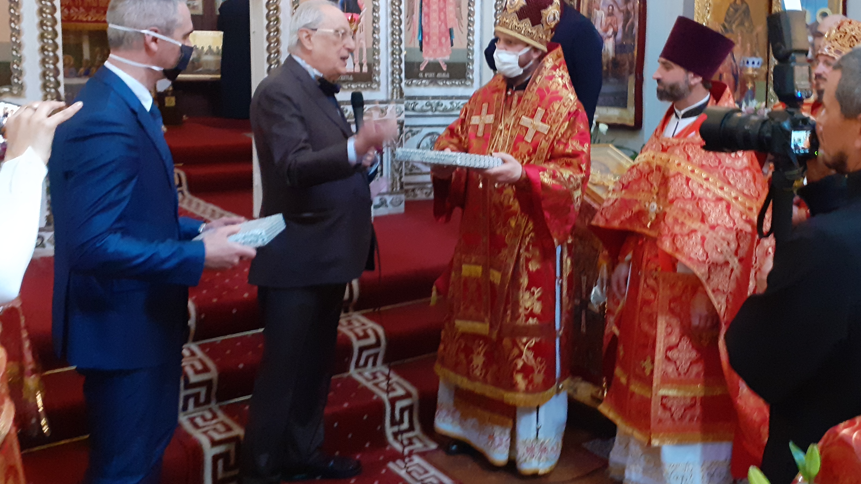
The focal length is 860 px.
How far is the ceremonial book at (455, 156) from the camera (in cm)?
303.0
